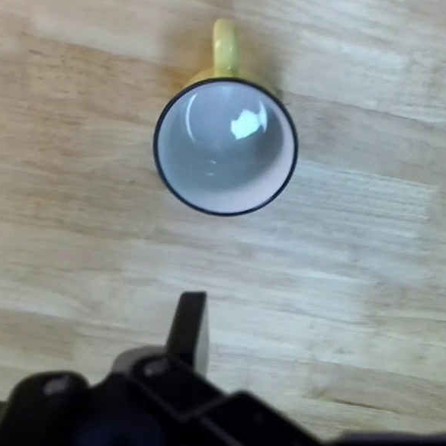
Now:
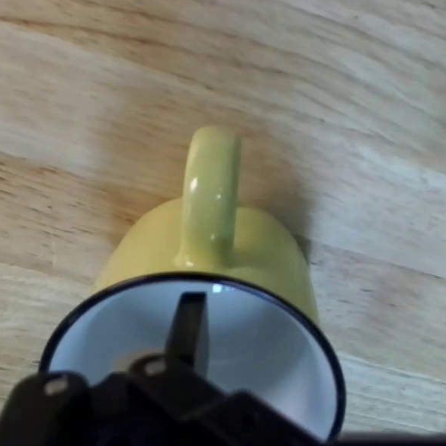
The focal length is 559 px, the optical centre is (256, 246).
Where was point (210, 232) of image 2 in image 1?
[227, 66]
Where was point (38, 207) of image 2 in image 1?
[130, 83]
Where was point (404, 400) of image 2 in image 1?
[347, 190]
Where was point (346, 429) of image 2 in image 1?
[315, 212]
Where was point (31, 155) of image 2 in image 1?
[125, 52]
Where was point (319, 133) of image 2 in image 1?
[280, 25]
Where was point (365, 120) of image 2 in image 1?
[304, 16]
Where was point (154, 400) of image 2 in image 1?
on the gripper
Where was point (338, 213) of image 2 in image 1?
[295, 72]
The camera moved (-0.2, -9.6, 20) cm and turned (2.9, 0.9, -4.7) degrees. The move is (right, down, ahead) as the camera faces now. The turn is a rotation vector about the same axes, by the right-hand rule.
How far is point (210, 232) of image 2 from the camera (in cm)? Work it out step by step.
Same point in image 1: (227, 66)
Lens distortion: small
Without the rotation = (227, 66) rotated by (-2.9, -0.9, 4.7) degrees = (232, 95)
Parallax in y = 95 - 232 = -137 px
Pixels from centre = 95 - 246 = -151 px
Depth = (focal length · move down - pixels from centre · move ahead) / parallax = (559 · (-9.6) - (-151) · 20) / (-137) = (-5366.4 - (-3020)) / (-137) = -2346.4 / (-137) = 17.1 cm
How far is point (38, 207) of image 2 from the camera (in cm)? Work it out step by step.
Same point in image 1: (130, 83)
Lens distortion: small
Without the rotation = (130, 83) rotated by (-2.9, -0.9, 4.7) degrees = (135, 103)
Parallax in y = 103 - 207 = -104 px
Pixels from centre = 103 - 246 = -143 px
Depth = (focal length · move down - pixels from centre · move ahead) / parallax = (559 · (-9.6) - (-143) · 20) / (-104) = (-5366.4 - (-2860)) / (-104) = -2506.4 / (-104) = 24.1 cm
